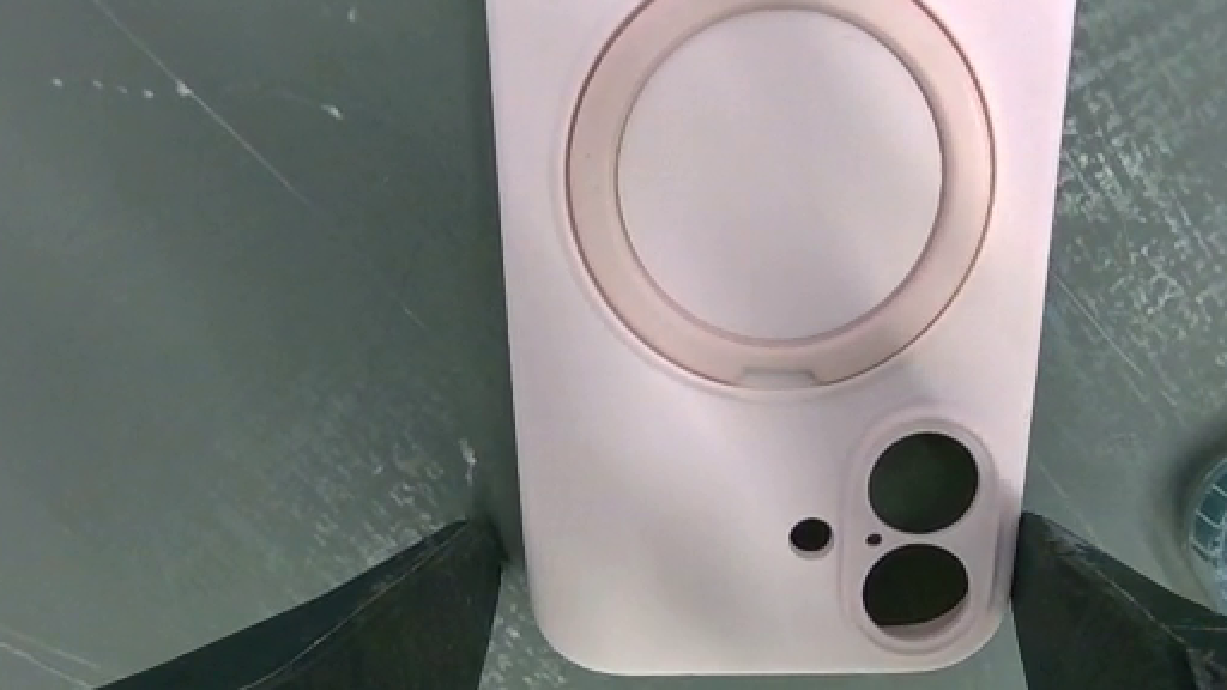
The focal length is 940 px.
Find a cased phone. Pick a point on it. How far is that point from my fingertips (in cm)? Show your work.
Where the fingertips would meet: pixel (749, 544), depth ~ 14.9 cm
Cased phone: pixel (782, 61), depth ~ 11.8 cm
Forward = object depth - fingertip depth = 11.8 - 14.9 = -3.1 cm
Right of the fingertips ~ 0.4 cm
Down from the fingertips ~ -6.5 cm
Distance = sqrt(forward**2 + right**2 + down**2) = sqrt((-3.1)**2 + 0.4**2 + (-6.5)**2) = 7.2 cm
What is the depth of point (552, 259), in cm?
12.5
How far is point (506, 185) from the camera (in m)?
0.123
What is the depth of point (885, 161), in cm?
12.2
